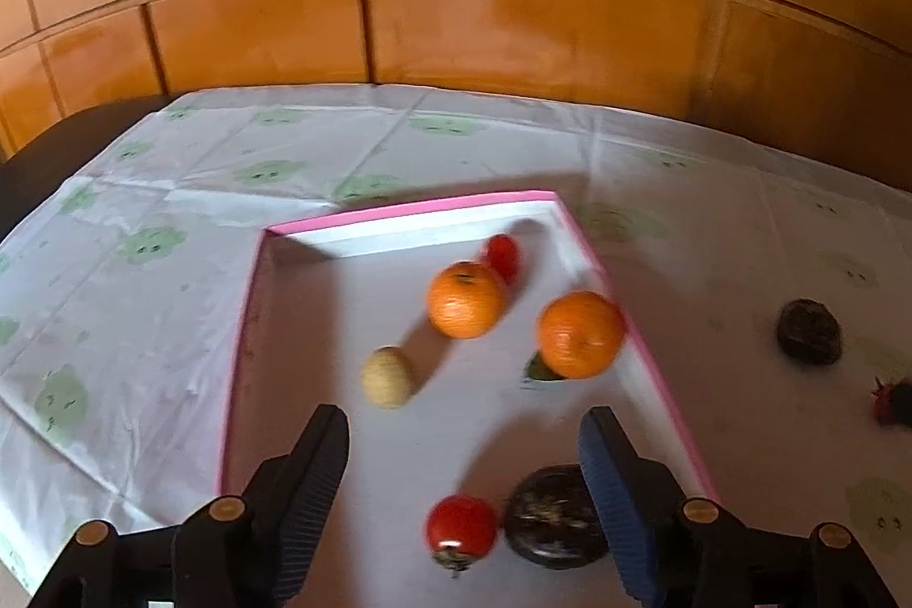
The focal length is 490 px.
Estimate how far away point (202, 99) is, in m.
0.545
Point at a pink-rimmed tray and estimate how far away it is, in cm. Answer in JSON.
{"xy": [248, 343], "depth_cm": 22.4}
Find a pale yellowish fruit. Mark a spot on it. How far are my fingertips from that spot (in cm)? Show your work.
Where the fingertips would meet: pixel (460, 411), depth ≈ 13.1 cm
Pale yellowish fruit: pixel (388, 377), depth ≈ 20.9 cm
Ahead = object depth - fingertip depth = 20.9 - 13.1 = 7.8 cm
Right of the fingertips ≈ -3.2 cm
Down from the fingertips ≈ 0.6 cm
Distance = sqrt(ahead^2 + right^2 + down^2) = sqrt(7.8^2 + (-3.2)^2 + 0.6^2) = 8.5 cm
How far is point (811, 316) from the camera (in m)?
0.236
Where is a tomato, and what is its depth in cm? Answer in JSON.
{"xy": [461, 527], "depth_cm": 15.8}
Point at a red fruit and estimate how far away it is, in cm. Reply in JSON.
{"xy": [503, 255], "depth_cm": 26.9}
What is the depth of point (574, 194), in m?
0.354
